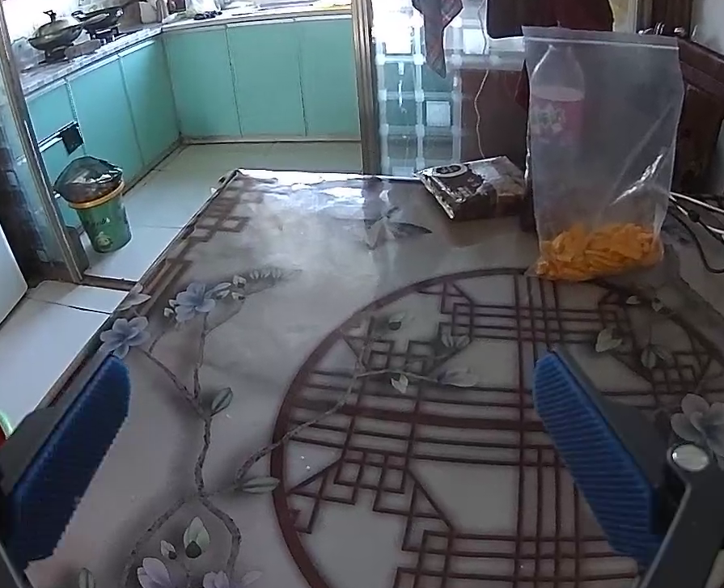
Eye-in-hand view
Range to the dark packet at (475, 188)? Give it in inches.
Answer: 24.6
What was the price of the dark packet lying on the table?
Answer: The price of the packet cannot be determined from the photo.
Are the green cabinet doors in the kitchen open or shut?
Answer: The green cabinet doors are shut.
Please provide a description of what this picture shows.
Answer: The picture shows a table with a floral and lattice-patterned cover between two blue gripper fingers, with a clear bag of orange pieces, a bottle and a dark packet at its far end, and a kitchen with green cabinets in the background.
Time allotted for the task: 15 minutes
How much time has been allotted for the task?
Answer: 15 minutes
